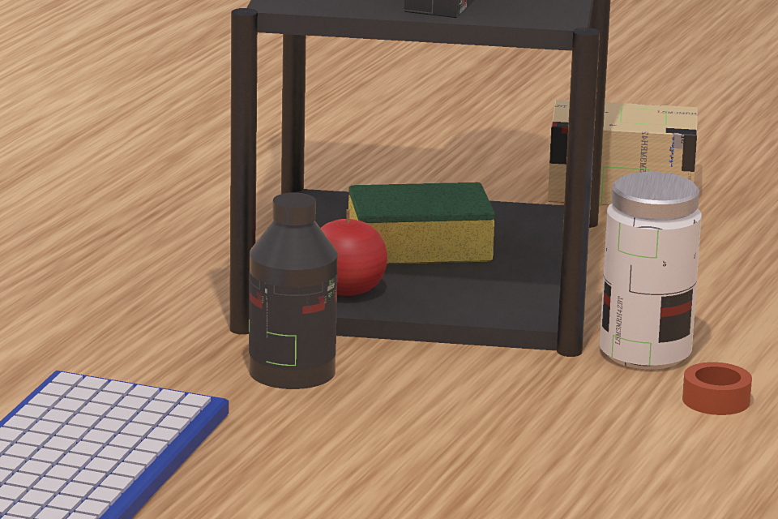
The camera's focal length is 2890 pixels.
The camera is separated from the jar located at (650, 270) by 2.03 metres.
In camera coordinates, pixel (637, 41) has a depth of 2.78 metres.
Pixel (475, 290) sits 2.16 metres from the camera.
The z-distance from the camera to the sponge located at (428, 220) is 2.19 metres.
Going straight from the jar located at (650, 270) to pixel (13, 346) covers 0.46 metres.
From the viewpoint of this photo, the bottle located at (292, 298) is 2.00 metres away.
